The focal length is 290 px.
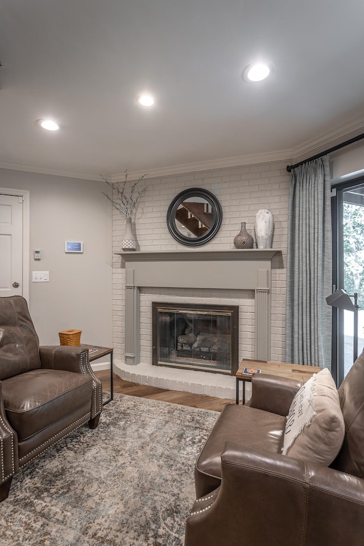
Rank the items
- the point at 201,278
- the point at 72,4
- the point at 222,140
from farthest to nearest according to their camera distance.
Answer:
the point at 201,278, the point at 222,140, the point at 72,4

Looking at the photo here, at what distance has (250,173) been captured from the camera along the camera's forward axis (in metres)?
3.22

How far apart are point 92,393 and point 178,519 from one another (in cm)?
111

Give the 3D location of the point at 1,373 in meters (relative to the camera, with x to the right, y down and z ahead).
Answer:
(-1.30, 0.72, 2.11)

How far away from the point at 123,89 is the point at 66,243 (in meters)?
2.15

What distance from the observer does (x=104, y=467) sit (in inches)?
74.5

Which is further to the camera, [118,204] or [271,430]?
[118,204]

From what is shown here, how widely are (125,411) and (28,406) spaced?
1102 millimetres

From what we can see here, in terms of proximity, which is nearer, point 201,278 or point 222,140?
point 222,140

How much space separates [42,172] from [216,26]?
2.77m

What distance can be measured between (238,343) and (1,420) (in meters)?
2.30

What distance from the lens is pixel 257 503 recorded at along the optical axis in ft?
3.23

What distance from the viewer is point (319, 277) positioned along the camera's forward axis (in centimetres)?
273

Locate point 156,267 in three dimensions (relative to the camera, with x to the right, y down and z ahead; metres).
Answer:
(-0.31, -0.07, 3.54)

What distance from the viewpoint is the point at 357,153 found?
2.47 metres

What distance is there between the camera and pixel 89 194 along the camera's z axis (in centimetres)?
377

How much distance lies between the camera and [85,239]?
3758mm

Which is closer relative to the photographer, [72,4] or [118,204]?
[72,4]

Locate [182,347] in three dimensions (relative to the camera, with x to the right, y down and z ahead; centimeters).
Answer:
(1, 92, 361)

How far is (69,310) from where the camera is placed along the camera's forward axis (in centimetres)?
368

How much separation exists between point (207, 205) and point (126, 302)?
5.08 ft

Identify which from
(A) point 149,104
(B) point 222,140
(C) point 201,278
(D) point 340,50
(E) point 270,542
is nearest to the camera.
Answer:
(E) point 270,542

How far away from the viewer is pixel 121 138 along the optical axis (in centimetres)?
278
